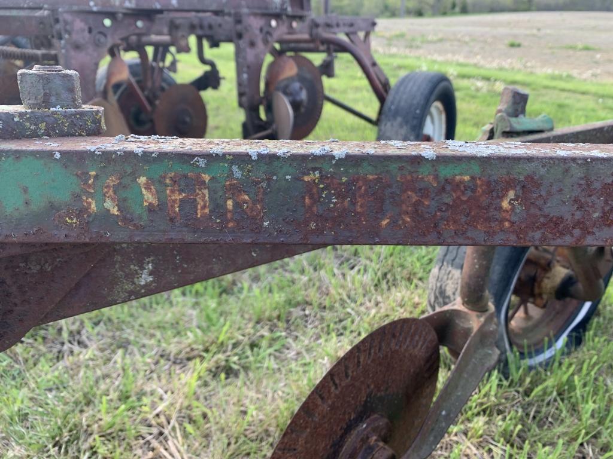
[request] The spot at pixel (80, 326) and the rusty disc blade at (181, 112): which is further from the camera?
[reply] the rusty disc blade at (181, 112)
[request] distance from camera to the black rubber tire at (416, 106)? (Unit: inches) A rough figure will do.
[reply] around 154 inches
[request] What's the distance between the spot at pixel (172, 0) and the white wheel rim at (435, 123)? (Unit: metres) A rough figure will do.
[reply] around 1.58 metres
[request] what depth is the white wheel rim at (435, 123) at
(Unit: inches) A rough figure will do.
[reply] around 171 inches
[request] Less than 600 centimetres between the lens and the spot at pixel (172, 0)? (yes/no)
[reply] yes
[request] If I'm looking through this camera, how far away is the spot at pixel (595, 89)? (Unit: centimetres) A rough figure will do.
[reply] around 380 centimetres
